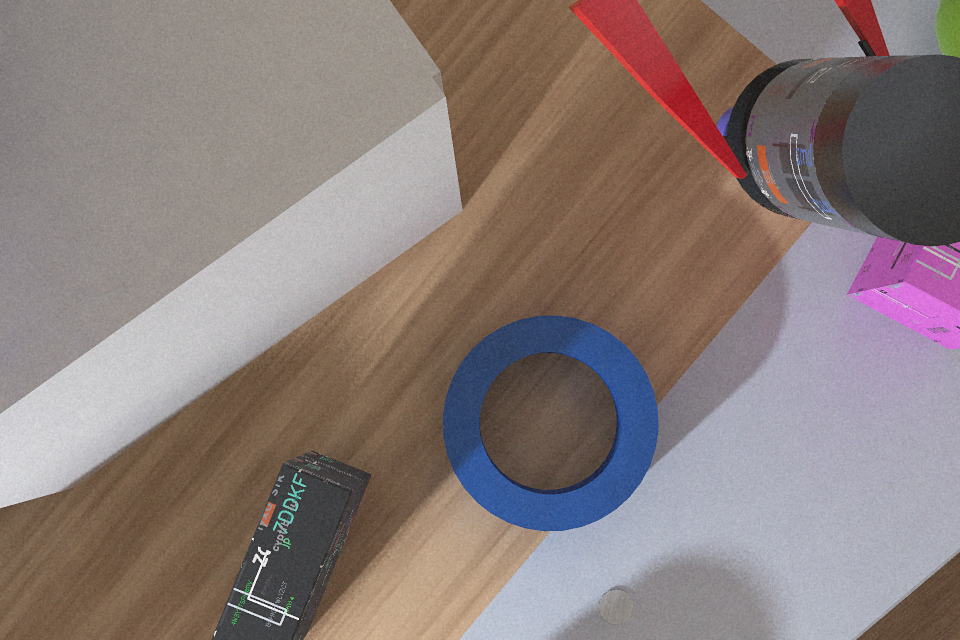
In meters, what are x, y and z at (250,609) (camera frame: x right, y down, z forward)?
(-0.108, 0.137, 1.076)

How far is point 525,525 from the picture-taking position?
3.975ft

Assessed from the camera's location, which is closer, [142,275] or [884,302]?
[142,275]

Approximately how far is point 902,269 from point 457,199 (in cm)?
22.8

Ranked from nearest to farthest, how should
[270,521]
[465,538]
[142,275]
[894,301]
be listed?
[142,275]
[270,521]
[894,301]
[465,538]

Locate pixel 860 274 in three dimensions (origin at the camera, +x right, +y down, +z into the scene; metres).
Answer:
(0.209, -0.025, 1.249)

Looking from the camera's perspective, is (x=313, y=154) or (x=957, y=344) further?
(x=957, y=344)

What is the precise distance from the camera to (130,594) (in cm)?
125.9

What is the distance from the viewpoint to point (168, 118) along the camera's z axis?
74.3 centimetres

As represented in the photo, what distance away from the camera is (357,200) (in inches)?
33.76

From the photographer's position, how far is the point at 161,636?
1259mm

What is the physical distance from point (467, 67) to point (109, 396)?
1.342 feet

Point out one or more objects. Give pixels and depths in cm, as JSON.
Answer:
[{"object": "bottle", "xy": [855, 144], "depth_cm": 89.8}]

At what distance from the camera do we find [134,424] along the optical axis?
3.723ft

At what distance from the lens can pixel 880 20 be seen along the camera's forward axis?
4.153ft

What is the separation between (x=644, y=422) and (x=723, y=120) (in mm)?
166

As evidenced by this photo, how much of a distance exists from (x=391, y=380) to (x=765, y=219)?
0.741 feet

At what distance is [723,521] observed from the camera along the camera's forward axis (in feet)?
4.133
